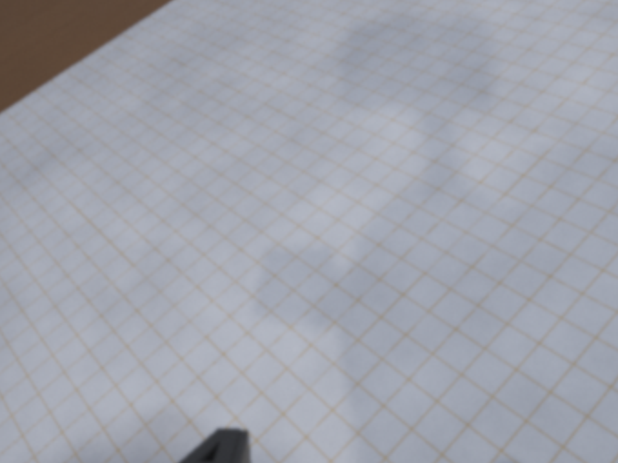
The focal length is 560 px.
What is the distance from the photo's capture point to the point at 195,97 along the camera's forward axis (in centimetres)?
33.9

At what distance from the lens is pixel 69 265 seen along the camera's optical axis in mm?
270

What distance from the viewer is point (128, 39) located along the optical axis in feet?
1.37

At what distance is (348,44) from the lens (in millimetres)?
331

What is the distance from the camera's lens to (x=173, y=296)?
238 mm

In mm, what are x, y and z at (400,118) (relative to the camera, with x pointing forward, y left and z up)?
(273, -45, 53)

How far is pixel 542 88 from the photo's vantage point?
0.26 m

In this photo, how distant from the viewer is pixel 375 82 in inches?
11.76

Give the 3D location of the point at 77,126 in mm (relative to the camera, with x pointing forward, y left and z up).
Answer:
(355, 140, 63)

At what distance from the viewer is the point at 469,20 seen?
12.28 inches

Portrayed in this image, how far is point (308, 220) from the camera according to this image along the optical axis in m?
0.24

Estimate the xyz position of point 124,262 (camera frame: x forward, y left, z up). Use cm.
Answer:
(26.1, 8.4, -1.5)
